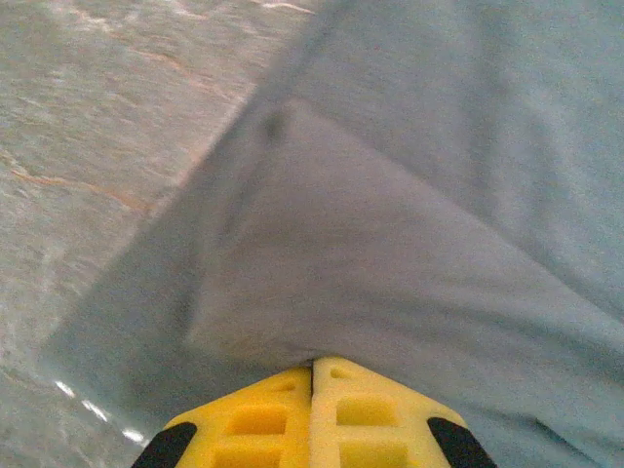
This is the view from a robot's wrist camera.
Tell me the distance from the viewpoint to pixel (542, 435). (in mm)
121
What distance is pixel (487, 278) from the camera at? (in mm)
118
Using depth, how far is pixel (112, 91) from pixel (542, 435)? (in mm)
167
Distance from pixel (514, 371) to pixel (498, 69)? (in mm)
95
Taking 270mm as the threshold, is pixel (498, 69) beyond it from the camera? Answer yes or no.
No
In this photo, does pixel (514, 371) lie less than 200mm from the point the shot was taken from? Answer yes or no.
Yes
